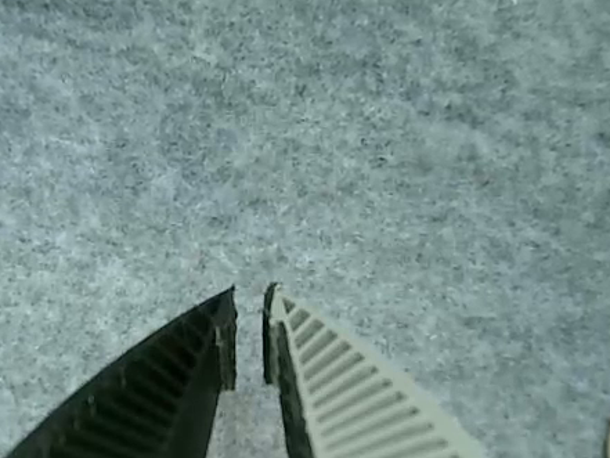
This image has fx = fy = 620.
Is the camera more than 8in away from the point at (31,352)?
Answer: No.
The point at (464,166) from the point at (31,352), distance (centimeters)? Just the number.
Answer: 11.2
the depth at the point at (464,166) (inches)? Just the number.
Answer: 5.6
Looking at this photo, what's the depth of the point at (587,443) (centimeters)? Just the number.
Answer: 15.6
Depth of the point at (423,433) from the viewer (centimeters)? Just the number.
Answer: 8.8
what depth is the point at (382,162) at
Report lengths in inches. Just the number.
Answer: 5.5
